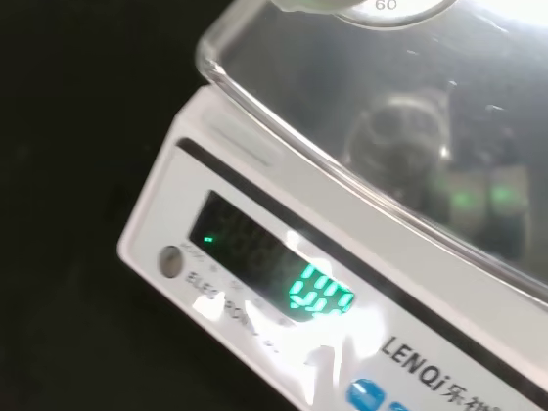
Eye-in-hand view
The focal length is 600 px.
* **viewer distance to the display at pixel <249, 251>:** 9.7 in
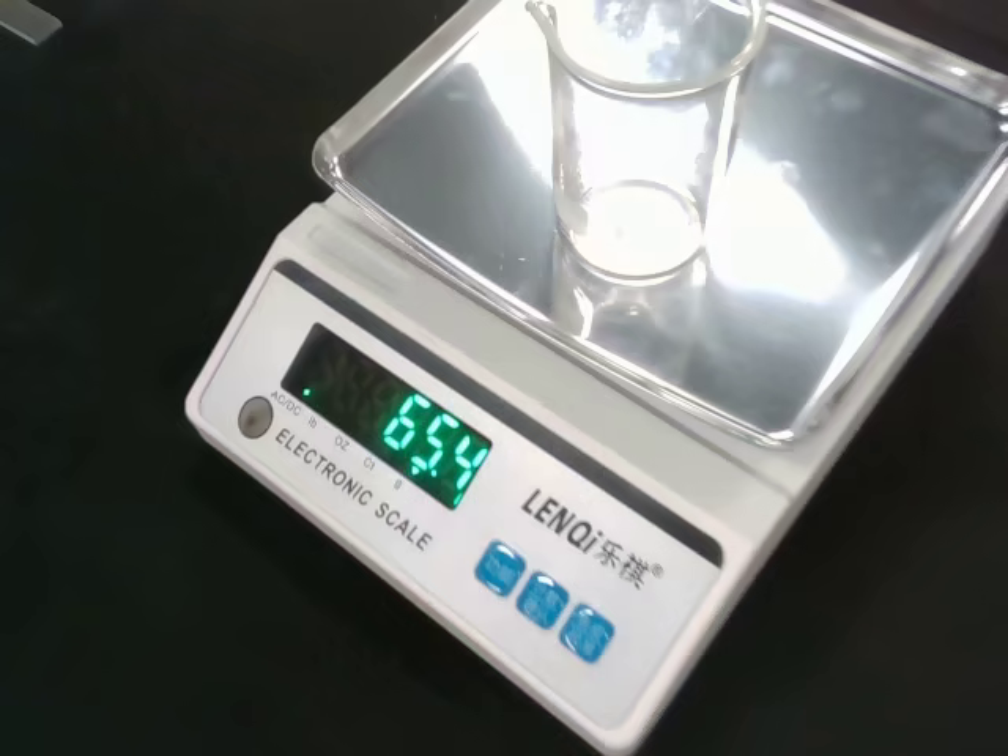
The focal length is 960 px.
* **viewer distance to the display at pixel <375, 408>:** 12.3 in
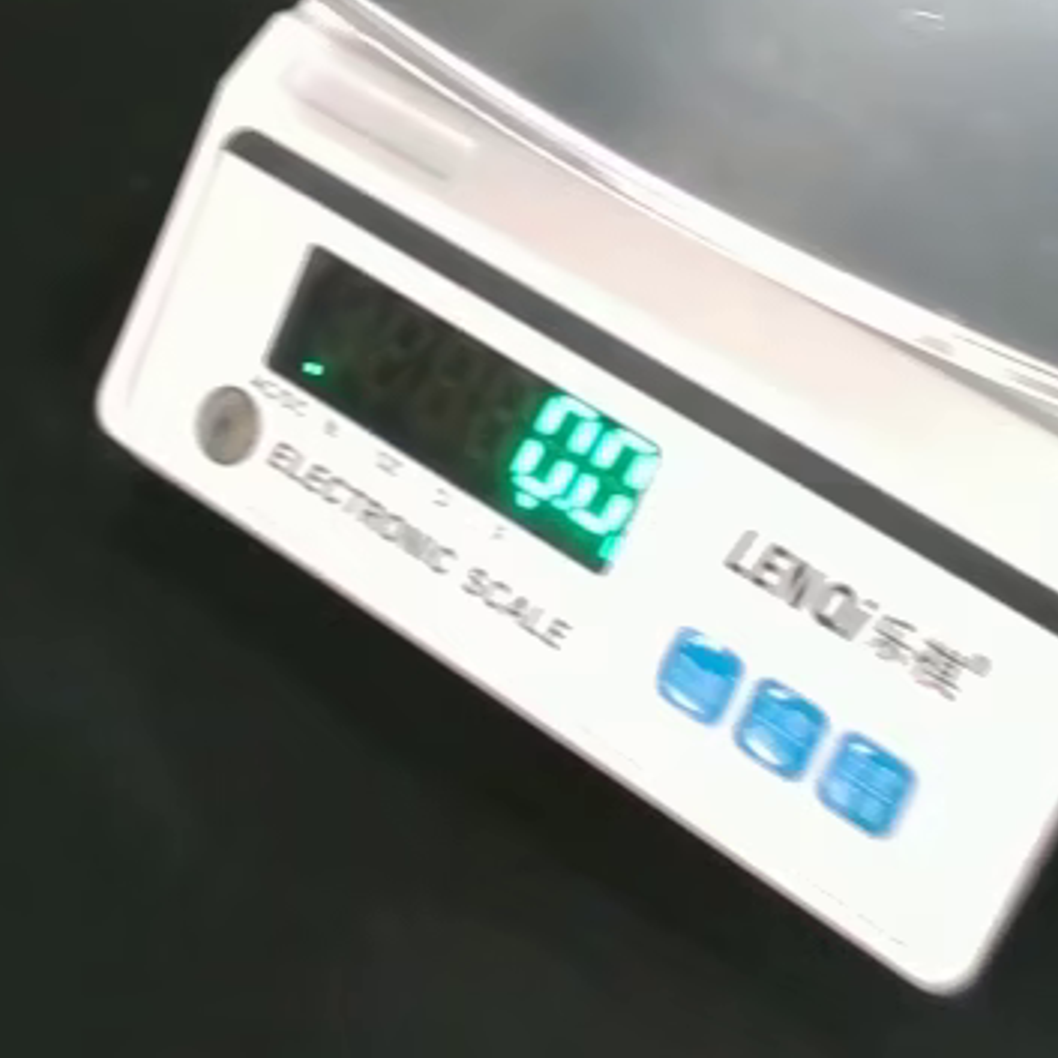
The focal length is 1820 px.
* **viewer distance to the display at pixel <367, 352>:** 13.0 in
